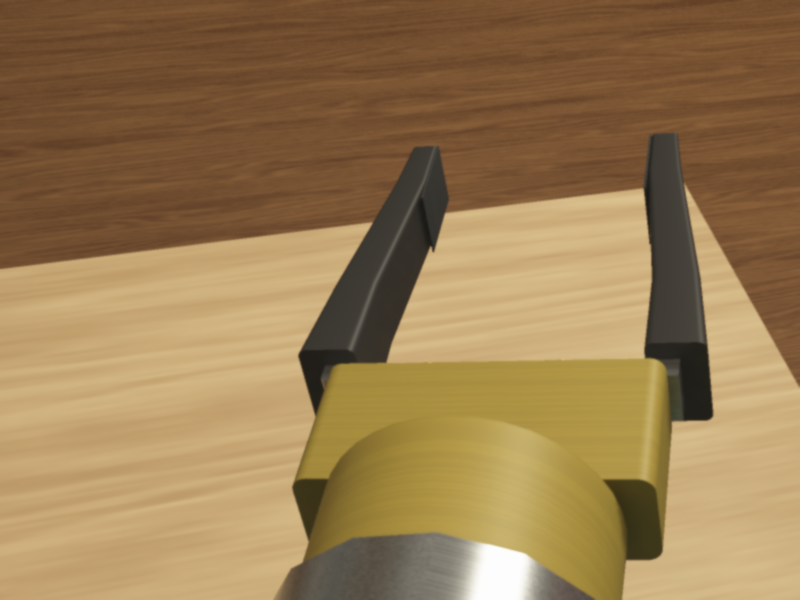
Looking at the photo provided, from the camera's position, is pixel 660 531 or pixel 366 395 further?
pixel 366 395

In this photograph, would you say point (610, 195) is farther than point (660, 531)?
Yes

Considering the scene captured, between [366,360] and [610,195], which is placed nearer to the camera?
[366,360]

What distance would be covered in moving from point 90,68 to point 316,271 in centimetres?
147.8

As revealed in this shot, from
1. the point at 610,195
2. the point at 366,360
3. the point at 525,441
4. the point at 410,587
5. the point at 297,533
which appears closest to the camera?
the point at 410,587

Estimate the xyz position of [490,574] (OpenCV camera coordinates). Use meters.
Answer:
(0.018, 0.053, 0.302)

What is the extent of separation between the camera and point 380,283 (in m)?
0.43

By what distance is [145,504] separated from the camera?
688 mm

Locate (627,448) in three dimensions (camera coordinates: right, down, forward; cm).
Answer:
(5.2, 3.4, 35.5)

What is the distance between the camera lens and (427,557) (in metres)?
0.30

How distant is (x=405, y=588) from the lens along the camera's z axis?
298 mm

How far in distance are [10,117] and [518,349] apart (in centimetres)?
146.8

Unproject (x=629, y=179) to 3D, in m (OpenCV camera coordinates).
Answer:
(0.324, -0.170, 2.198)

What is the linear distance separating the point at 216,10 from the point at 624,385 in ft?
6.59

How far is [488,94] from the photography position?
89.40 inches

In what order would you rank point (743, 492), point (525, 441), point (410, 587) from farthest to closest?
point (743, 492) → point (525, 441) → point (410, 587)

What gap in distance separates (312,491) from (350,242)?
1.460 ft

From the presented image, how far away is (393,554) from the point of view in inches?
12.06

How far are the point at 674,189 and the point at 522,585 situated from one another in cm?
17.0

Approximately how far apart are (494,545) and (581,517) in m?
0.03

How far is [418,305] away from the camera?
2.580 feet

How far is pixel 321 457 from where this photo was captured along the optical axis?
37.1 centimetres

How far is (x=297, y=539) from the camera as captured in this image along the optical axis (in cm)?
68.8
